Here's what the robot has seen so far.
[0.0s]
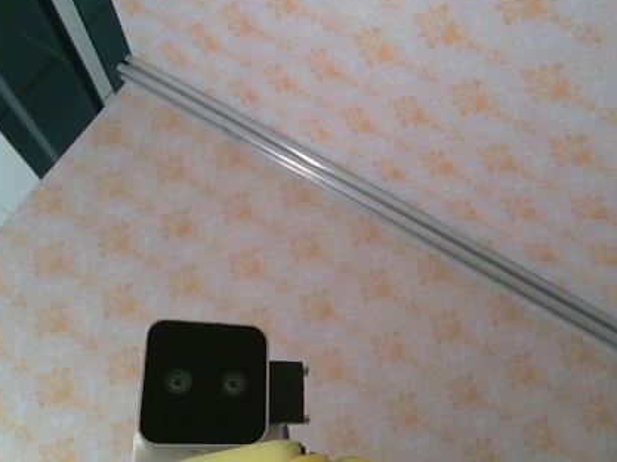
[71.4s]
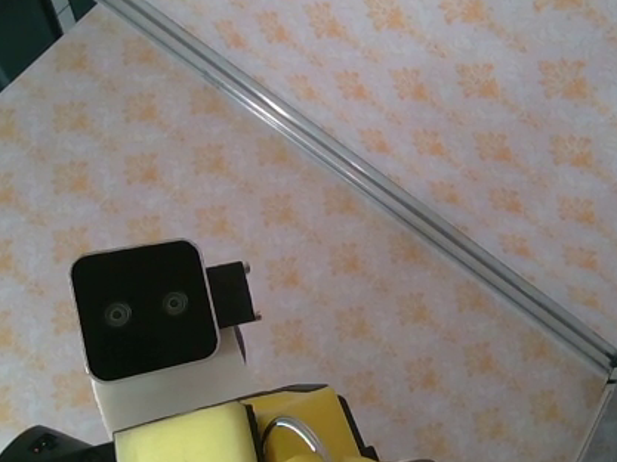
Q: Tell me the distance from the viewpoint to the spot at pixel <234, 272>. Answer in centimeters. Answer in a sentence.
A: Seen from the camera, the spot at pixel <234, 272> lies at a depth of 20.4 cm.
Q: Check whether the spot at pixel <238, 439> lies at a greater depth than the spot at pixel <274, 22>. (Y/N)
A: N
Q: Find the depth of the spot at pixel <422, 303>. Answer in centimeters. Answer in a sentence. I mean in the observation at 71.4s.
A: The depth of the spot at pixel <422, 303> is 84.0 cm.
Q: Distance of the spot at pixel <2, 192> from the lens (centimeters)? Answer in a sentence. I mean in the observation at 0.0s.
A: Seen from the camera, the spot at pixel <2, 192> lies at a depth of 259.1 cm.
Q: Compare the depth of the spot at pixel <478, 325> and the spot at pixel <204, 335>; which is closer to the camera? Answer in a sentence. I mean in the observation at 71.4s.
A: Comparing the spot at pixel <478, 325> with the spot at pixel <204, 335>, the nearer to the camera is the spot at pixel <204, 335>.
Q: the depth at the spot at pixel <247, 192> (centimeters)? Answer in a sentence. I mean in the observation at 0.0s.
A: The spot at pixel <247, 192> sits 91.6 cm from the camera.
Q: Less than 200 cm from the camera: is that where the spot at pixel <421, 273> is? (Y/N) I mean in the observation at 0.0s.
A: Y
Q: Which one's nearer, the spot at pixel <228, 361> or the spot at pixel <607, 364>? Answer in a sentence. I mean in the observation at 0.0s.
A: Depth-wise, of the spot at pixel <228, 361> and the spot at pixel <607, 364>, the nearer is the spot at pixel <228, 361>.
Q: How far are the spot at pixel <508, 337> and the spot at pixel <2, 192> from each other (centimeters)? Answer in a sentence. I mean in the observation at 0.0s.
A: The actual distance between the spot at pixel <508, 337> and the spot at pixel <2, 192> is close to 241.2 cm.
